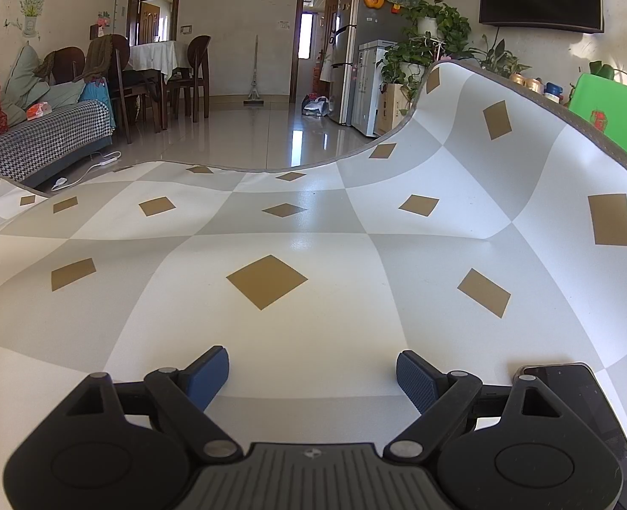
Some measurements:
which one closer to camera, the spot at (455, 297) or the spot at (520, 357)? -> the spot at (520, 357)
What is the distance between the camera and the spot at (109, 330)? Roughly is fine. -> 167 mm
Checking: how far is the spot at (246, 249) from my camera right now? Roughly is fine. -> 259 mm
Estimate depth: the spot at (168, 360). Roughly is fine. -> 155 mm
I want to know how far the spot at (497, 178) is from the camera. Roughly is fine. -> 325 mm
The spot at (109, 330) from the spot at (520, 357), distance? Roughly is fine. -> 272 mm
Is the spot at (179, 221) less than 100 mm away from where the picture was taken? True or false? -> false
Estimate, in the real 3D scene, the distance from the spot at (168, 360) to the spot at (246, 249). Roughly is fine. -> 124 mm
